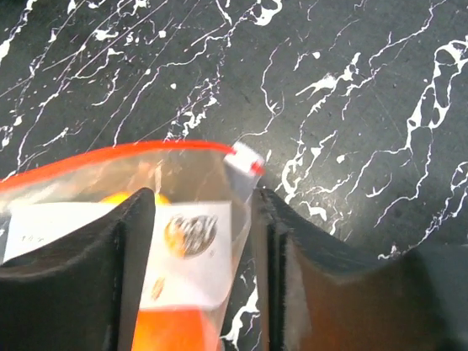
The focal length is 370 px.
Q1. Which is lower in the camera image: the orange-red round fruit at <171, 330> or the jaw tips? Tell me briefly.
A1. In the camera image, the orange-red round fruit at <171, 330> appears lower than the jaw tips.

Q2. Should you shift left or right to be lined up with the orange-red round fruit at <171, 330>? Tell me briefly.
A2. Easy: left.

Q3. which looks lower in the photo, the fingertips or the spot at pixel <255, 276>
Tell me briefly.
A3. In the photo, the spot at pixel <255, 276> appears lower than the fingertips.

